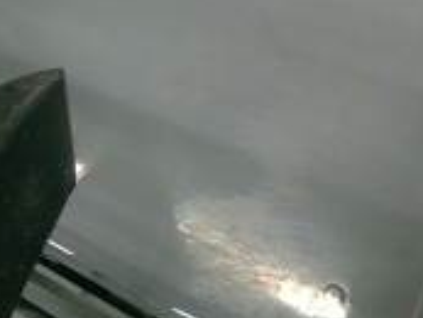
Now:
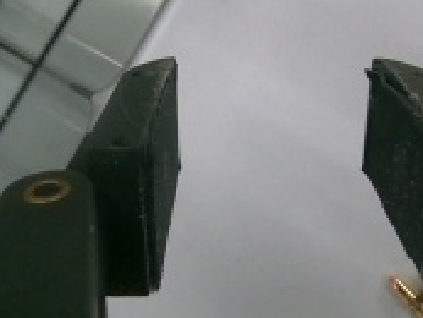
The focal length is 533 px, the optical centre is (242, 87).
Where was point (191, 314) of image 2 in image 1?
out of view
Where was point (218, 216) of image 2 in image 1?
out of view
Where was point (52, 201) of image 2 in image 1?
on the gripper
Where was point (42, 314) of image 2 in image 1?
on the gripper
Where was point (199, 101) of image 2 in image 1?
out of view
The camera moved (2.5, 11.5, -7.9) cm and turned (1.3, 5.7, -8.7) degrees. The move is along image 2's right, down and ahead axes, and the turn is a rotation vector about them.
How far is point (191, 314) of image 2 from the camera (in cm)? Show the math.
Match in image 1: out of view, so can't triangulate
Depth ≈ 15.8 cm
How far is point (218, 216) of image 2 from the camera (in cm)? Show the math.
Match in image 1: out of view, so can't triangulate
Depth ≈ 16.4 cm
